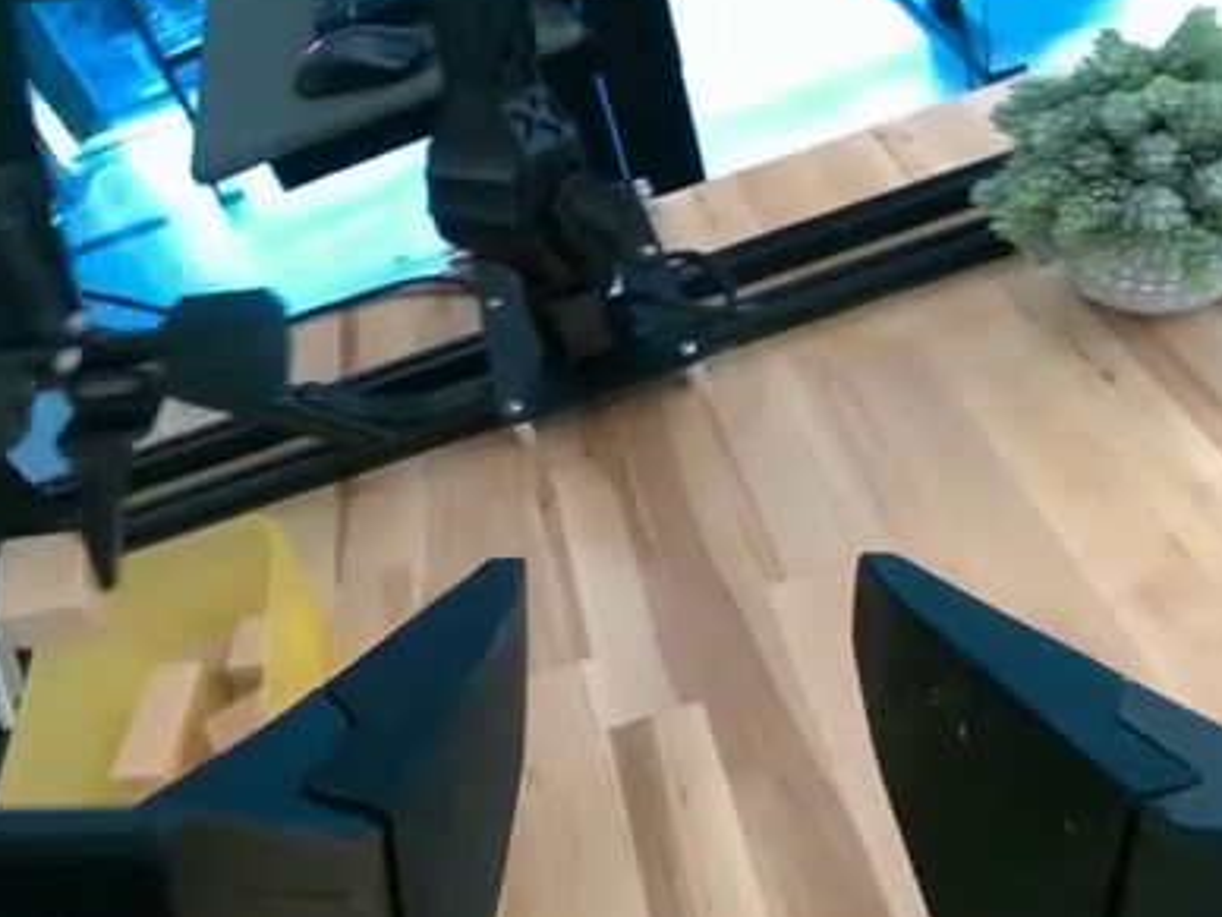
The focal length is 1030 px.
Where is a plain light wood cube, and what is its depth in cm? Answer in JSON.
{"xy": [42, 590], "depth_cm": 35.9}
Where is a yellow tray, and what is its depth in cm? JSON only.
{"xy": [218, 575], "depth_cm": 52.1}
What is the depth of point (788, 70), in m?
2.596
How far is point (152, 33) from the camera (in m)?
3.166
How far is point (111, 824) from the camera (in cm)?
3.6
